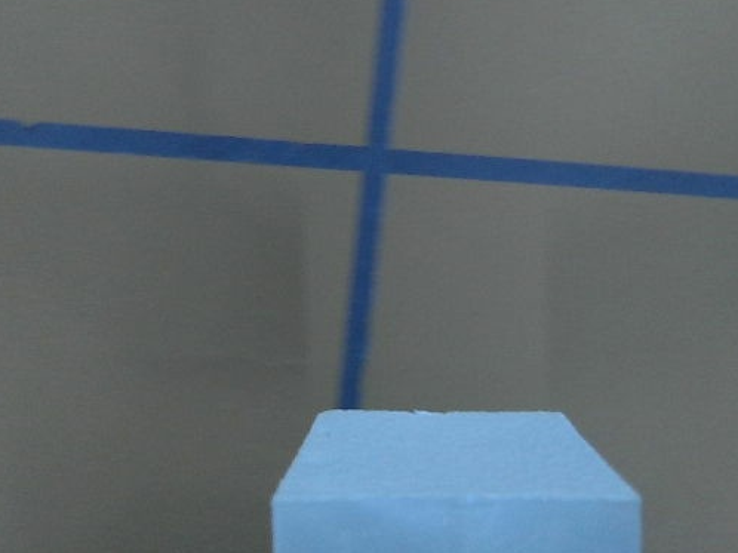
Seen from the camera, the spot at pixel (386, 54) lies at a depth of 27.0 centimetres.
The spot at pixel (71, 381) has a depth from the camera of 26.4 centimetres.
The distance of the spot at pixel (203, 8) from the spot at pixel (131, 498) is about 18.9 centimetres.
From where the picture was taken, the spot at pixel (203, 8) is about 26.5 centimetres away.
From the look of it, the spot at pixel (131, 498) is 26.5 centimetres from the camera.
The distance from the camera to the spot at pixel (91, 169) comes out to 26.3 centimetres.
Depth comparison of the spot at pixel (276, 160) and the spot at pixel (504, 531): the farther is the spot at pixel (276, 160).
